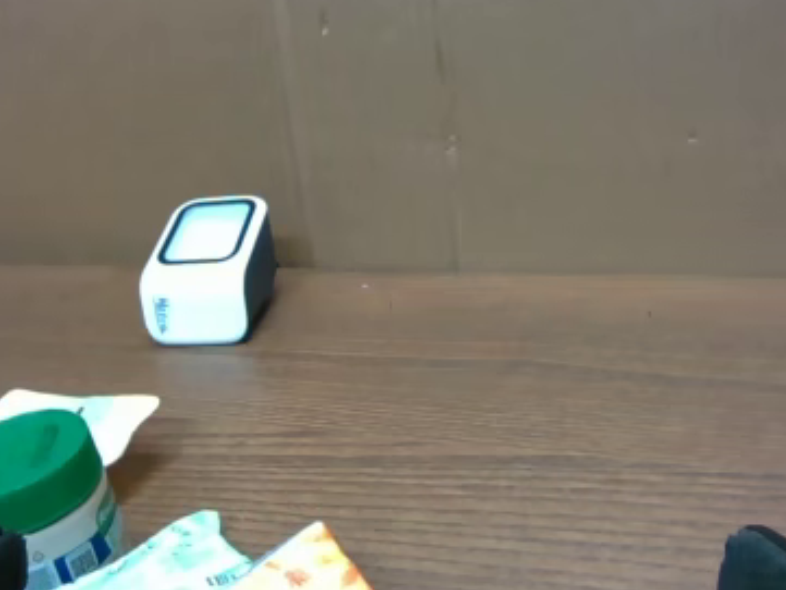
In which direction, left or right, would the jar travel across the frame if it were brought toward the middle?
right

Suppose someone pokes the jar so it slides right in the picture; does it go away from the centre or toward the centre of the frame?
toward the centre

